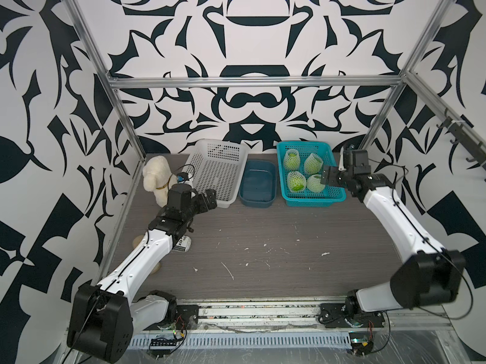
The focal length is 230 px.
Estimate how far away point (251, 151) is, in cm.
125.3
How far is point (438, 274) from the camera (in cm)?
46.2
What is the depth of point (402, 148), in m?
0.96
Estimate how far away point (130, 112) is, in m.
1.07
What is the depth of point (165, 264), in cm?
87.0
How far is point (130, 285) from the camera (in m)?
0.44
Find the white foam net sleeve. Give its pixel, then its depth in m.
(291, 159), 1.095 m
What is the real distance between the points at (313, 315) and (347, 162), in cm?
52.4
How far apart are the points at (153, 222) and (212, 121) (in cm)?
66.7
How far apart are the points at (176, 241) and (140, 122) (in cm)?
74.1
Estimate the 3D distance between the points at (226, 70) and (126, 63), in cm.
39.2
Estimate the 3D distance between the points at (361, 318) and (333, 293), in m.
0.12
